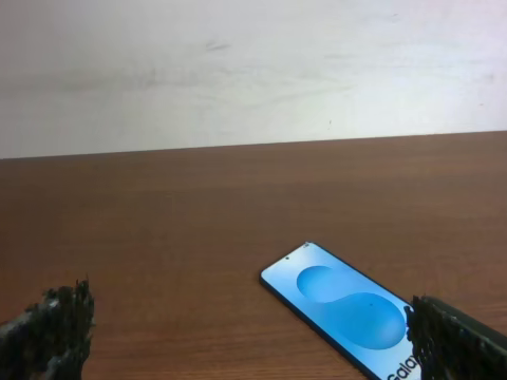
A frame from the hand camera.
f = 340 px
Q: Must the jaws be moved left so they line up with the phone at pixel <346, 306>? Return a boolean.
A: false
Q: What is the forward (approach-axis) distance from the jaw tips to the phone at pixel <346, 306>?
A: roughly 14.9 centimetres
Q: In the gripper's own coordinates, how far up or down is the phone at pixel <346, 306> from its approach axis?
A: down 14.6 centimetres
